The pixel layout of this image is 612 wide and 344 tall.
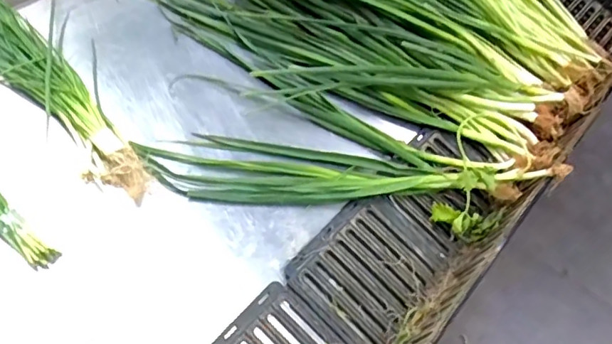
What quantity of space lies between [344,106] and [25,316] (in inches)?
19.90

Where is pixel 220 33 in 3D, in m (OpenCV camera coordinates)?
(-0.131, -0.212, 0.814)

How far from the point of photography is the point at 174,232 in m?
0.673

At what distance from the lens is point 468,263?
0.728 metres

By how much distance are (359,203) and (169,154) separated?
0.880 ft

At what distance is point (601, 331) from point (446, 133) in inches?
32.77

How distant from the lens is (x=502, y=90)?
2.811ft

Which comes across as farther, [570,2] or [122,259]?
[570,2]

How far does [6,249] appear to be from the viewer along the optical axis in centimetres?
61.3

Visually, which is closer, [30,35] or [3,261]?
[3,261]

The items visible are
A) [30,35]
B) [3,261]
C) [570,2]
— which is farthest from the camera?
[570,2]

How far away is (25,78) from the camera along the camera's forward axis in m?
0.685

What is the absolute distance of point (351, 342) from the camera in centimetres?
65.1

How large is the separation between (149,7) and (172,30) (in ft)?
0.176

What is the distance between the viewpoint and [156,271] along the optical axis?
65.4cm

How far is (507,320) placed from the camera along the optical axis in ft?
4.523

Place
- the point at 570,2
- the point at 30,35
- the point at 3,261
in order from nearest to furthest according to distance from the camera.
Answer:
the point at 3,261
the point at 30,35
the point at 570,2

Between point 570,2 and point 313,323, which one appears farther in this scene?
point 570,2

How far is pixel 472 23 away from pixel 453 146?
26.4 cm

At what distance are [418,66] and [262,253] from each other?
39.5 centimetres

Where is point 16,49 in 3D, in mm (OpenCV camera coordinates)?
(-378, -161, 695)

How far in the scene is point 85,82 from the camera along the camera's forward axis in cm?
72.6

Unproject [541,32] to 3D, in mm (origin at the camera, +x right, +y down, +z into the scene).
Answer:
(432, -257, 976)
